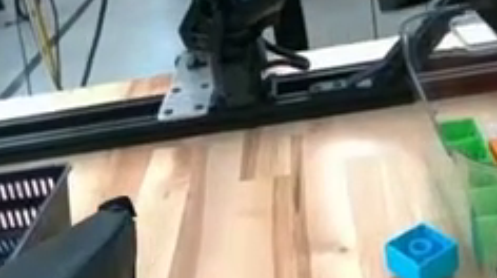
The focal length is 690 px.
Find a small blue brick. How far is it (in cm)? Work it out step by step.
Pixel: (422, 249)
Endpoints: (394, 274), (454, 240)
Apparent size = √((454 − 394)² + (274 − 240)²) = 69 px
True size ≈ 4.2 cm
Depth = focal length × true size ÷ apparent size = 690 × 4.2 ÷ 69 = 42.0 cm
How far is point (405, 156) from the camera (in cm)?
55.5
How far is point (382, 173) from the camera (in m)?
0.538
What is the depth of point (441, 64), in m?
0.626
